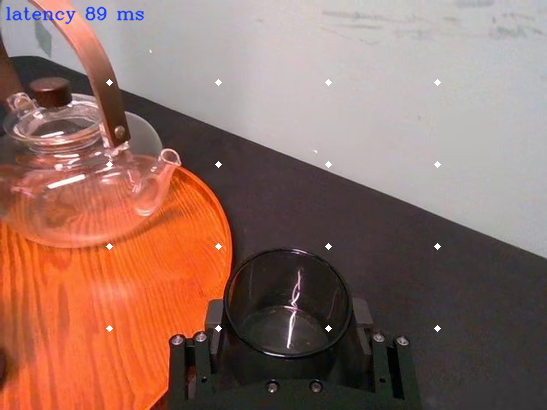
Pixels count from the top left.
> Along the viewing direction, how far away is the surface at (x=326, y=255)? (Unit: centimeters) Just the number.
29.3
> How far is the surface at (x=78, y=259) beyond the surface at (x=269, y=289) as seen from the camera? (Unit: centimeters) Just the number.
7.6
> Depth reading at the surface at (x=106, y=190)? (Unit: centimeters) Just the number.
26.0
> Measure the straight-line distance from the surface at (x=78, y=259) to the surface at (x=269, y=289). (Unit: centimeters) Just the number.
17.7
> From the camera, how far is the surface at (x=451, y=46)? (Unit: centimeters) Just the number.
27.1
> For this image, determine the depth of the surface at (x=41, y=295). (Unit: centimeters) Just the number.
24.8
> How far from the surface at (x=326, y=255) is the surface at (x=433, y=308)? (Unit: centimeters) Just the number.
9.3
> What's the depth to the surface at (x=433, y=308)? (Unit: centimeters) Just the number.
25.4
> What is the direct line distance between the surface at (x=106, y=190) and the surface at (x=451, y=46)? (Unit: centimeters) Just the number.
29.9
